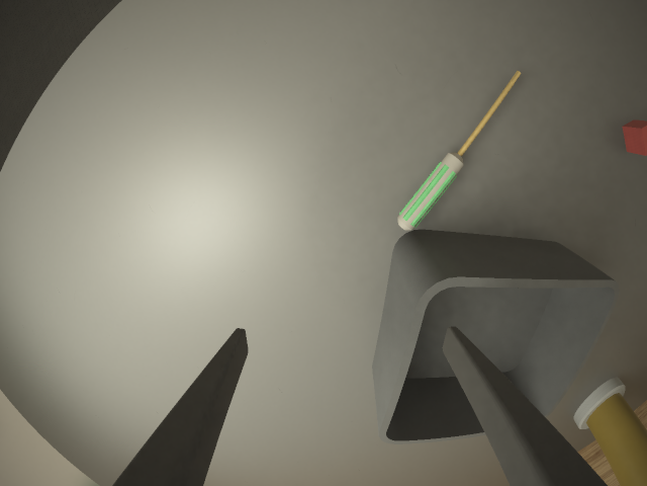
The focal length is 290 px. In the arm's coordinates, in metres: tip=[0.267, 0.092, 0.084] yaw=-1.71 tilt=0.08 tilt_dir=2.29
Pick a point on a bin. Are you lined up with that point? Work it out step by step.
Bin: at (493, 319)
Going straight down, the gripper lands at: (346, 263)
Offset right in the picture ≈ 0.115 m
Offset up in the picture ≈ -0.042 m
Picture right, in the arm's axes = (cos(yaw), sin(yaw)) = (cos(-1.71), sin(-1.71)) = (-0.139, -0.990)
Picture up, in the arm's axes = (-sin(yaw), cos(yaw)) = (0.990, -0.139)
Move = offset right × picture right + offset up × picture up = 0.115 × (-0.139, -0.990) + (-0.042) × (0.990, -0.139) = (-0.058, -0.108) m
Goal = tip + move = (0.267, 0.092) + (-0.058, -0.108) = (0.209, -0.016) m
Distance to move = √((-0.058)² + (-0.108)²) = 0.123 m
Lined up (within 0.02 m)? 0.123 ≥ 0.02, so no
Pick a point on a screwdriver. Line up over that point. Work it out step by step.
Screwdriver: at (443, 174)
Going straight down, the gripper lands at: (346, 263)
Offset right in the picture ≈ 0.052 m
Offset up in the picture ≈ 0.060 m
Picture right, in the arm's axes = (cos(yaw), sin(yaw)) = (cos(-1.71), sin(-1.71)) = (-0.139, -0.990)
Picture up, in the arm's axes = (-sin(yaw), cos(yaw)) = (0.990, -0.139)
Move = offset right × picture right + offset up × picture up = 0.052 × (-0.139, -0.990) + 0.060 × (0.990, -0.139) = (0.052, -0.060) m
Goal = tip + move = (0.267, 0.092) + (0.052, -0.060) = (0.319, 0.032) m
Distance to move = √(0.052² + (-0.060)²) = 0.079 m
Lined up to begin with (within 0.02 m)? 0.079 ≥ 0.02, so no
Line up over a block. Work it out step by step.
Block: at (633, 138)
Going straight down, the gripper lands at: (346, 263)
Offset right in the picture ≈ 0.226 m
Offset up in the picture ≈ 0.111 m
Picture right, in the arm's axes = (cos(yaw), sin(yaw)) = (cos(-1.71), sin(-1.71)) = (-0.139, -0.990)
Picture up, in the arm's axes = (-sin(yaw), cos(yaw)) = (0.990, -0.139)
Move = offset right × picture right + offset up × picture up = 0.226 × (-0.139, -0.990) + 0.111 × (0.990, -0.139) = (0.078, -0.239) m
Goal = tip + move = (0.267, 0.092) + (0.078, -0.239) = (0.345, -0.147) m
Distance to move = √(0.078² + (-0.239)²) = 0.251 m
Lined up to begin with (within 0.02 m)? 0.251 ≥ 0.02, so no
